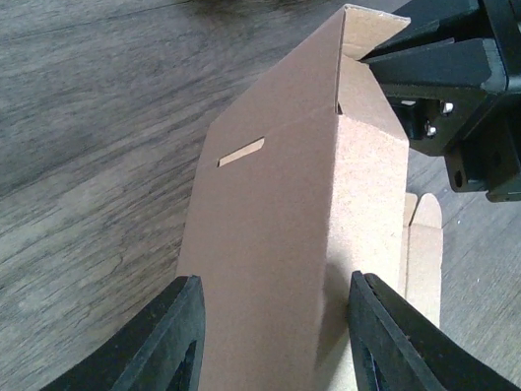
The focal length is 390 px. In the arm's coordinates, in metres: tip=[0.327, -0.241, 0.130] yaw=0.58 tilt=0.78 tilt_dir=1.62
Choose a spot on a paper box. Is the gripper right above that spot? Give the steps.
Paper box: at (299, 196)
Spot straight below the gripper: (210, 280)
Gap right in the picture ≈ 0.012 m
Gap up in the picture ≈ 0.027 m
Picture right, in the arm's axes = (cos(yaw), sin(yaw)) = (cos(0.58), sin(0.58)) = (0.836, 0.548)
Picture up, in the arm's axes = (-sin(yaw), cos(yaw)) = (-0.548, 0.836)
Move = gap right × picture right + gap up × picture up = 0.012 × (0.836, 0.548) + 0.027 × (-0.548, 0.836) = (-0.005, 0.029) m
Goal = tip + move = (0.327, -0.241) + (-0.005, 0.029) = (0.322, -0.212) m
Distance to move = √((-0.005)² + 0.029²) = 0.029 m
Lined up (within 0.02 m)? 0.029 ≥ 0.02, so no
